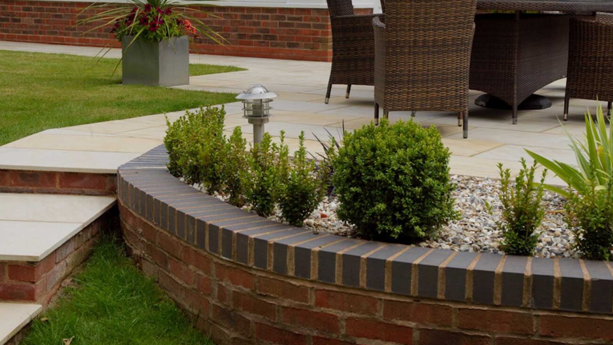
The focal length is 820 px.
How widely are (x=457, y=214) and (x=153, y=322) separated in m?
1.06

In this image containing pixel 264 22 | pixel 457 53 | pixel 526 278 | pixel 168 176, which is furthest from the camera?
pixel 264 22

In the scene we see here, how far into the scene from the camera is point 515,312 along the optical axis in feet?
7.07

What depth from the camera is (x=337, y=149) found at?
152 inches

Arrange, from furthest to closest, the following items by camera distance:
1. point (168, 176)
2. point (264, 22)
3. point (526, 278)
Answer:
point (264, 22) → point (168, 176) → point (526, 278)

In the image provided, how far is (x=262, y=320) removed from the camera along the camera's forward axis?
96.8 inches

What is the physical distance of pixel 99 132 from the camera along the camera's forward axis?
4495 mm

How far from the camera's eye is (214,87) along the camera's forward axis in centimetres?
721

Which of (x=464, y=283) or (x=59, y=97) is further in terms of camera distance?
(x=59, y=97)

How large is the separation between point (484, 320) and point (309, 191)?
2.37 feet

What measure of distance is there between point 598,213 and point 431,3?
258 centimetres

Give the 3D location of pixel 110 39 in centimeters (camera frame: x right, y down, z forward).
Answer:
(-291, -198, 1218)

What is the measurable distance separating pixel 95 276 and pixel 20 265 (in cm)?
33

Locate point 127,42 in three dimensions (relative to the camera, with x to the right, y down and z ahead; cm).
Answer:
(-159, -116, 731)

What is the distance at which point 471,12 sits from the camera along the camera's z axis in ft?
15.3

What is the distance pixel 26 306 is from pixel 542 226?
1.72 meters

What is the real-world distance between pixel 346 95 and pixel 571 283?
188 inches

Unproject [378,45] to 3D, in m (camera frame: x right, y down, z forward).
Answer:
(0.44, -0.79, 5.07)

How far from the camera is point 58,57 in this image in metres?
9.91

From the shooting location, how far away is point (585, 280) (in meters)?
2.11

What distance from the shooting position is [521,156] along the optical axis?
13.9 feet

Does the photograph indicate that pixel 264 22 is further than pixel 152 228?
Yes

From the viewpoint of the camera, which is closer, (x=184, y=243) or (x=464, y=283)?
(x=464, y=283)
